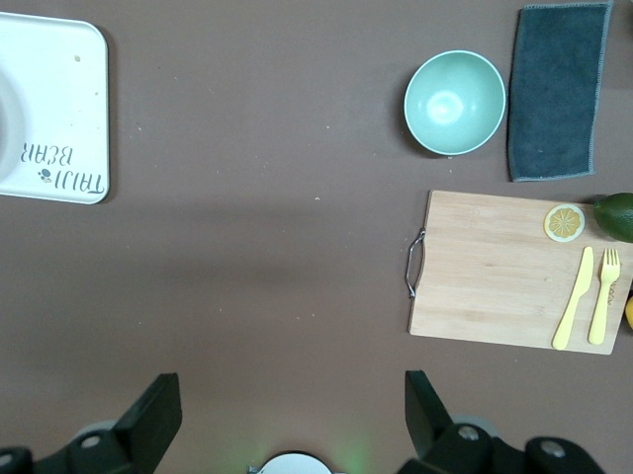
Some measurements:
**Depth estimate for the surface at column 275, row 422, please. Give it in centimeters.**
around 68.9 centimeters

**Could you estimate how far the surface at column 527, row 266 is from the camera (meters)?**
around 0.592 meters

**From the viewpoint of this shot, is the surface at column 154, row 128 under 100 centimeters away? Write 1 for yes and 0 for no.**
1

